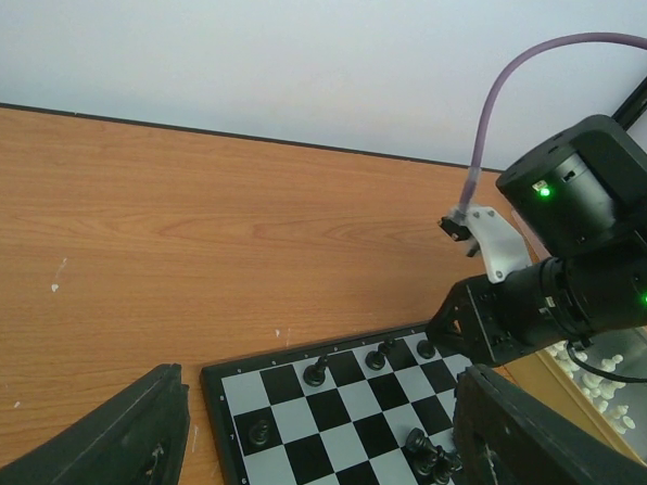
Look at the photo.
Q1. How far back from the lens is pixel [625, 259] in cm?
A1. 24.1cm

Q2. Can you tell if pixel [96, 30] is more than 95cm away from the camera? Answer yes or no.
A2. no

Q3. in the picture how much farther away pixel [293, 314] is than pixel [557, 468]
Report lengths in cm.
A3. 38.1cm

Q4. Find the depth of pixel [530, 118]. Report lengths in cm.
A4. 80.4cm

